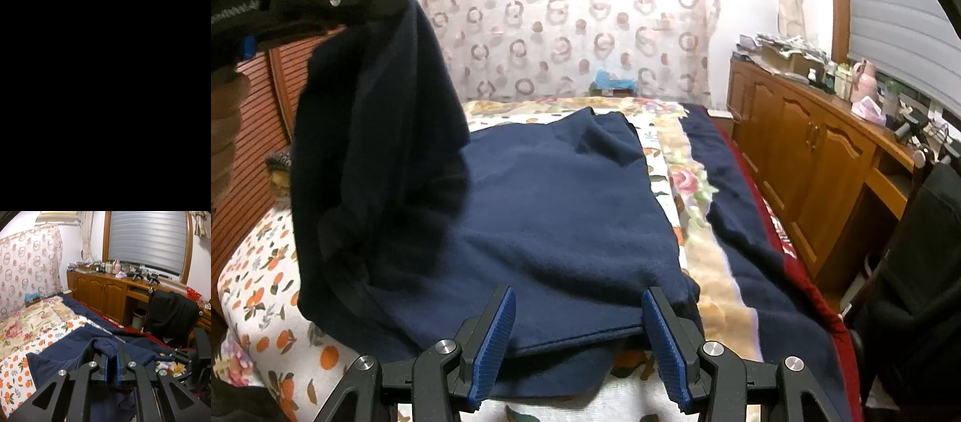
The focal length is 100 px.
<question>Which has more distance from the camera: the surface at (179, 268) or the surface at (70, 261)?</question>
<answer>the surface at (70, 261)</answer>
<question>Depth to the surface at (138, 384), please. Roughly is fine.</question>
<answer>approx. 2 inches</answer>
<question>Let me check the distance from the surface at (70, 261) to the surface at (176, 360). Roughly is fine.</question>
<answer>approx. 94 inches</answer>
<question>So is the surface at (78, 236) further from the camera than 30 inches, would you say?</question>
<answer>yes</answer>
